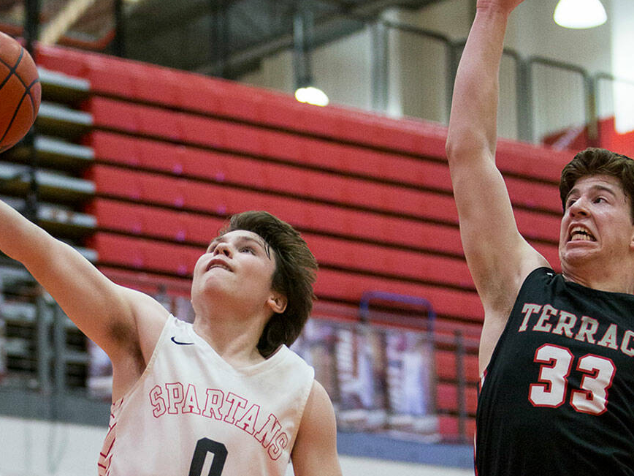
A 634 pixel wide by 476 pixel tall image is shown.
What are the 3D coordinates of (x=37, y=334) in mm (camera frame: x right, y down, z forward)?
(-2102, 726, 9094)

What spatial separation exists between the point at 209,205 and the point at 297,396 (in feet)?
30.3

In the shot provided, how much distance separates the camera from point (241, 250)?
119 inches

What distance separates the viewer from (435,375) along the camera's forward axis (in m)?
10.4

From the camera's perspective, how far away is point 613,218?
8.88 feet

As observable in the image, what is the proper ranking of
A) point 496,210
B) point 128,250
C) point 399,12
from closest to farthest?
1. point 496,210
2. point 128,250
3. point 399,12

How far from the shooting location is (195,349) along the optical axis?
281cm

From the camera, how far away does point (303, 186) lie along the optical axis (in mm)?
12680

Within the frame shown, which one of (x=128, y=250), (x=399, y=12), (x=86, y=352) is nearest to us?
(x=86, y=352)

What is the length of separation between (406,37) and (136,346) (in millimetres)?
15629

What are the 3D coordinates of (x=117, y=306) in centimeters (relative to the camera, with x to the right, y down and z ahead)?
(-45, 15, 273)

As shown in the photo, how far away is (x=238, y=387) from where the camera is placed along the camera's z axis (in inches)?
109

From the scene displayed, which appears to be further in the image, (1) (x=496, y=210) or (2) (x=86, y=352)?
(2) (x=86, y=352)

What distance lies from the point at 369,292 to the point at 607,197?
992cm

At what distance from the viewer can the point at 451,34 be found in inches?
730

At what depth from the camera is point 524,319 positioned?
2631 millimetres

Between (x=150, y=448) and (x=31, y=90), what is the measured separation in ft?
3.00

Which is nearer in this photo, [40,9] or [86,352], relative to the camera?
[86,352]

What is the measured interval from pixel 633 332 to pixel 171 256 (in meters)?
9.29

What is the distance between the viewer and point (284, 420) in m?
2.83

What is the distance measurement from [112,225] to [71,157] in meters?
0.76

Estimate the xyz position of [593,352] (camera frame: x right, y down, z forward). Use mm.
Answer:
(575, 239, 2548)
